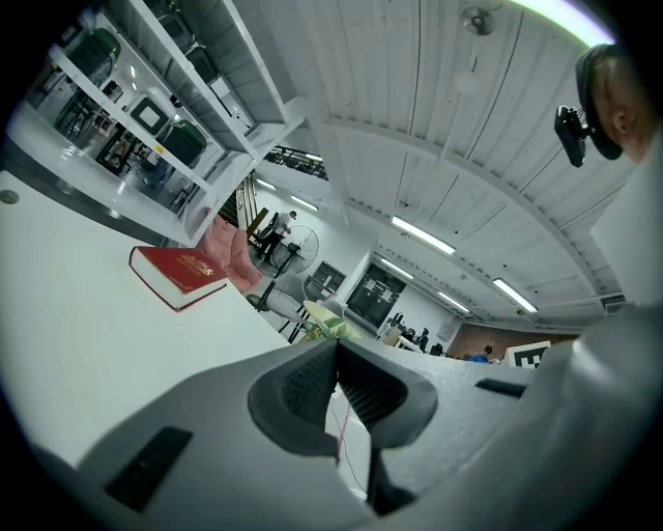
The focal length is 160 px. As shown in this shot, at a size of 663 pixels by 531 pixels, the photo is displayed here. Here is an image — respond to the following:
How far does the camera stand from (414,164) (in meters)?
1.75

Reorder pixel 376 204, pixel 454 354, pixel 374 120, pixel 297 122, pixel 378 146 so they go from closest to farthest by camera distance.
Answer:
pixel 297 122 → pixel 374 120 → pixel 378 146 → pixel 376 204 → pixel 454 354

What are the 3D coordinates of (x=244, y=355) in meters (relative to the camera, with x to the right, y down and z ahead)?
(-0.185, 0.193, 0.271)

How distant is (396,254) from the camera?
4649 mm

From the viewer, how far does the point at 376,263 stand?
16.107 ft

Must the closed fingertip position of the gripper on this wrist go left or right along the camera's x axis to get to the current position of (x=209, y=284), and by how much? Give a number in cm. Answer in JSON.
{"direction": "left", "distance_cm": 31.6}

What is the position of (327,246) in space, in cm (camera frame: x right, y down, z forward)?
(-18.6, -48.5, 455.3)

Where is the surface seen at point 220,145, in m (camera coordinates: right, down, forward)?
(-1.105, -1.136, 1.094)

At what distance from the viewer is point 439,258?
3.28 metres

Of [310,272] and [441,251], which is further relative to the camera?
[310,272]

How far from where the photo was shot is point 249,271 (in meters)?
1.53

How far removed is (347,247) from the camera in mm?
4453

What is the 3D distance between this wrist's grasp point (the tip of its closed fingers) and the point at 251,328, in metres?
0.38

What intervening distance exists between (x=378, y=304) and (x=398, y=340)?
172.8 cm

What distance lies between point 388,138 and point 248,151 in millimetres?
1499

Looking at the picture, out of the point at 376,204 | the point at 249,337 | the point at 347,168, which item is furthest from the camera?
the point at 376,204

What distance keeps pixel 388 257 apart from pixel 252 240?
13.613 feet

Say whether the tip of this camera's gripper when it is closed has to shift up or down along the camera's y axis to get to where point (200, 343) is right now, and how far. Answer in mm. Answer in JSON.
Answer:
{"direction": "down", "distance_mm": 92}

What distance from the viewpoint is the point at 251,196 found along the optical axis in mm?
4231

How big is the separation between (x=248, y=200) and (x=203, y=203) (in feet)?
11.54

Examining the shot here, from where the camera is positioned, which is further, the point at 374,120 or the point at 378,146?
the point at 378,146

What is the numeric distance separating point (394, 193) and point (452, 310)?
4.18 m

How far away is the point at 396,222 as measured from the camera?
2.54 meters

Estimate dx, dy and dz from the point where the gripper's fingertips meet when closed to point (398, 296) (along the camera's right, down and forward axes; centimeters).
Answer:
(198.4, 98.5, 448.1)

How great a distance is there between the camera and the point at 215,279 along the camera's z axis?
361mm

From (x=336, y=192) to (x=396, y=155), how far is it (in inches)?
66.62
